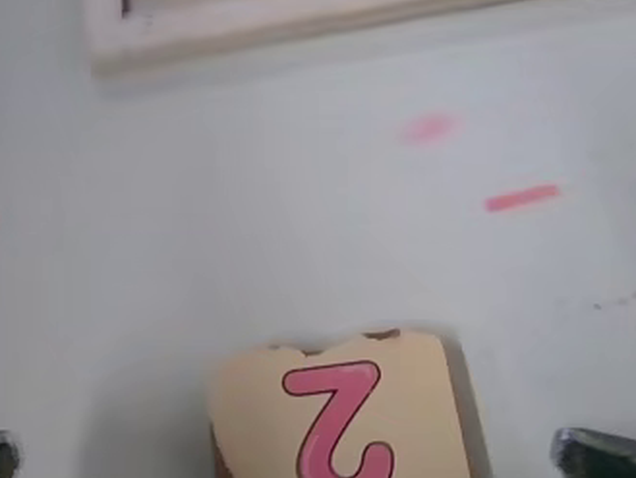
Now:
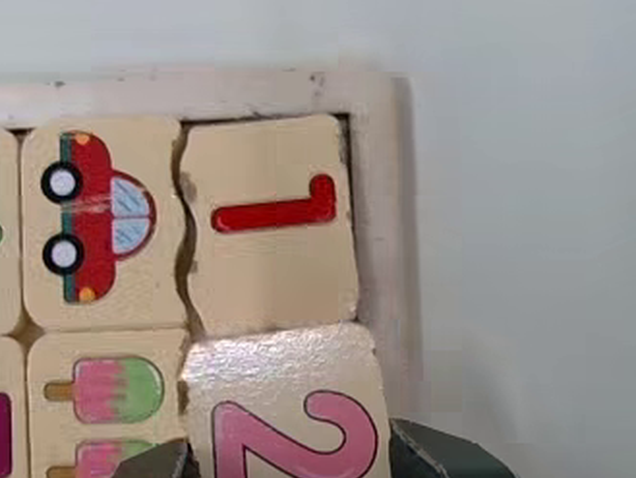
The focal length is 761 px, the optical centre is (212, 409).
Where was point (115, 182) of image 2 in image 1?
out of view
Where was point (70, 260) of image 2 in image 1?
out of view
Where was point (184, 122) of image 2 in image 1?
out of view
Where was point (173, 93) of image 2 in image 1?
out of view
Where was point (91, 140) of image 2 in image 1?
out of view
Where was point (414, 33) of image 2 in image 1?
out of view
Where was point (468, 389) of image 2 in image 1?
out of view
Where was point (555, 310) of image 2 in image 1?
out of view
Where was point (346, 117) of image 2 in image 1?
out of view
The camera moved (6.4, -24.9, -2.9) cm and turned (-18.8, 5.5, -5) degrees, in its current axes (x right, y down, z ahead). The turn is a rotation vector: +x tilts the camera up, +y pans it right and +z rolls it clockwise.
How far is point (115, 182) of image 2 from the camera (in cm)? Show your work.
In image 1: out of view, so can't triangulate
Depth by eye: about 12.5 cm
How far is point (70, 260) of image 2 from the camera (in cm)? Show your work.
In image 1: out of view, so can't triangulate
Depth by eye: about 12.6 cm
